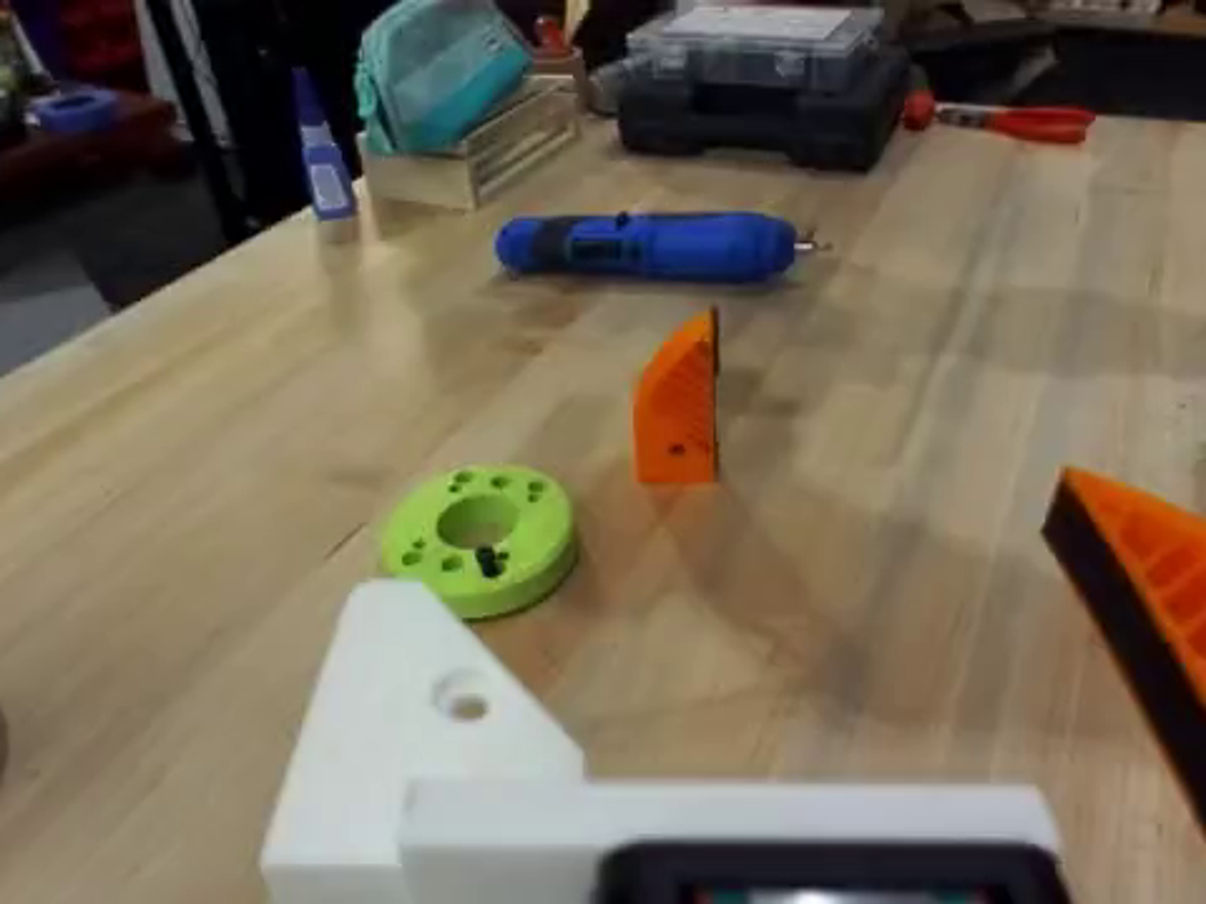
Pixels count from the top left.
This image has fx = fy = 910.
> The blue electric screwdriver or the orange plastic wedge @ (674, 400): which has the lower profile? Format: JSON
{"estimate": "blue electric screwdriver"}
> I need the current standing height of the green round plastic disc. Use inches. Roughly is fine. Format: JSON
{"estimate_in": 1}
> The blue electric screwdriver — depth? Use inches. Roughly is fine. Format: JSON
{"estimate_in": 24}
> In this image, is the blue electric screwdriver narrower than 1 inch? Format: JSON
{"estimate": false}
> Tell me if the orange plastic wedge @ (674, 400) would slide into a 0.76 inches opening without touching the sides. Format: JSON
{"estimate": false}
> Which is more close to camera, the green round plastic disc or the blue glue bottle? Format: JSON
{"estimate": "green round plastic disc"}
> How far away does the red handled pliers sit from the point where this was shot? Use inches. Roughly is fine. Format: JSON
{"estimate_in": 32}
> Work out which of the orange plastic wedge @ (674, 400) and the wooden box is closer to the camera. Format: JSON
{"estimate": "orange plastic wedge"}
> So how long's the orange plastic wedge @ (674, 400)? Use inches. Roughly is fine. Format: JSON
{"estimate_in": 3}
